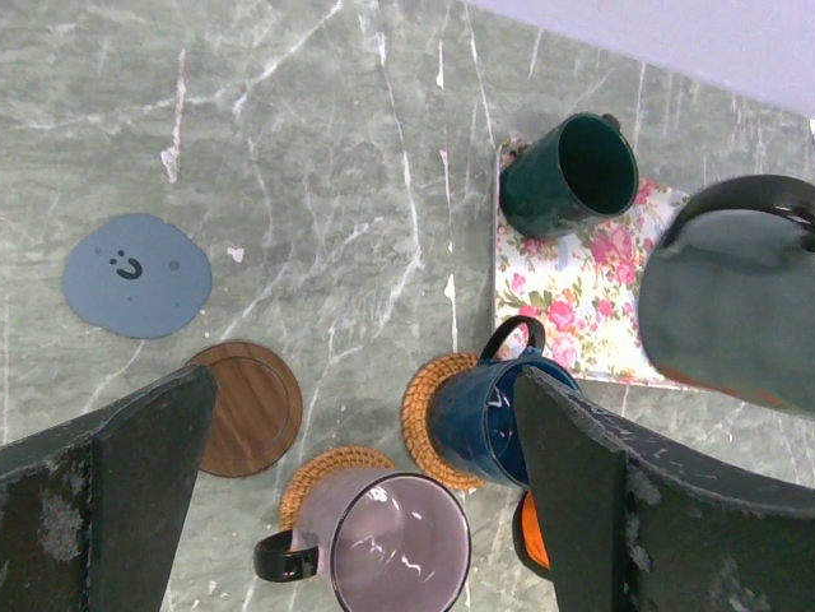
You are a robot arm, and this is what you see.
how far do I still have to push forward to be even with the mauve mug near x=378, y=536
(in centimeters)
4.3 cm
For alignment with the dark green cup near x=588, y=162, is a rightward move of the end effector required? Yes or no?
yes
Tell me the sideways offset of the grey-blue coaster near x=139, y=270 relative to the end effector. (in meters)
0.157 m left
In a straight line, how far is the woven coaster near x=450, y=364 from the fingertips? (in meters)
0.306 m
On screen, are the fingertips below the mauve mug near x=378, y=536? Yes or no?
no
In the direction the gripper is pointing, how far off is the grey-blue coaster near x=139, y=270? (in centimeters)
16.7 cm
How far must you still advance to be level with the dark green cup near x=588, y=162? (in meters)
0.326 m
